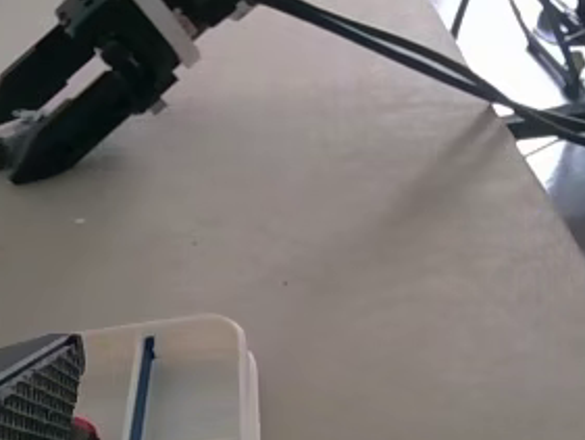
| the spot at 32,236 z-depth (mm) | 381 |
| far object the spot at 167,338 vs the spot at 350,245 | spot at 350,245 |
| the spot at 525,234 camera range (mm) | 333 |
